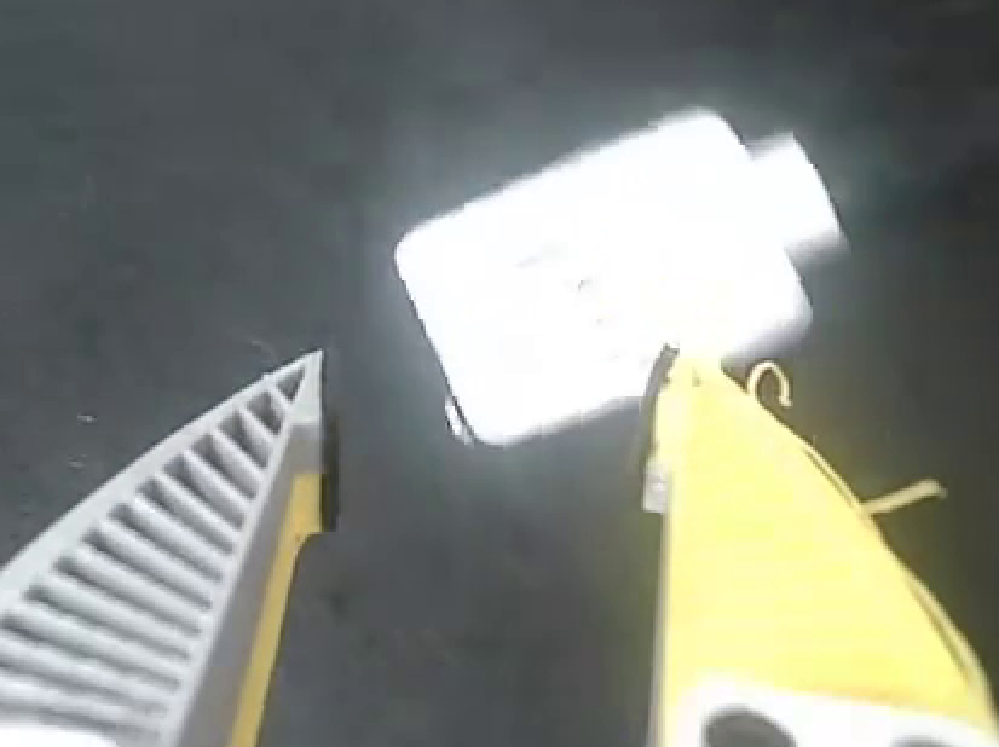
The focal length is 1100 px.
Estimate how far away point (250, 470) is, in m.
0.105
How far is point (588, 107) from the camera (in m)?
0.155
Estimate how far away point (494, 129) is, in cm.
15.8
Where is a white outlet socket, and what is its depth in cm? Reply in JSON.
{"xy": [610, 296], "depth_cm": 16.0}
